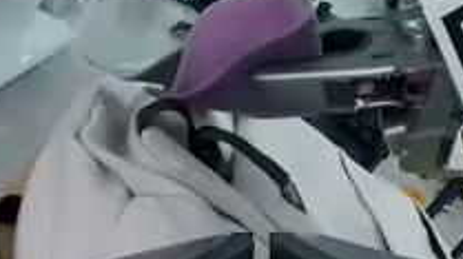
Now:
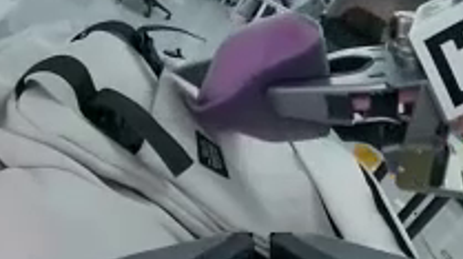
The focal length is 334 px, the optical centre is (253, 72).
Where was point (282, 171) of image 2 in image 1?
[347, 208]
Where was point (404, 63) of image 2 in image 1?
moved
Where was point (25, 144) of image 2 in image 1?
[150, 175]
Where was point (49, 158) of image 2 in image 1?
[172, 187]
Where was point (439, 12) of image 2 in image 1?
moved
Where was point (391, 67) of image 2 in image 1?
moved
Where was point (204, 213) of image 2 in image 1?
hidden
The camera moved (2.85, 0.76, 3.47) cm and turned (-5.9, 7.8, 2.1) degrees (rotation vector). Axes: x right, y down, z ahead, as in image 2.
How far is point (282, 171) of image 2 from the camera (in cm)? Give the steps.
In image 1: (347, 208)
Lens distortion: too large to triangulate
Estimated depth ≈ 32.8 cm
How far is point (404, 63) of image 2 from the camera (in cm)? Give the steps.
In image 1: it moved, so can't triangulate
Estimated depth ≈ 23.4 cm
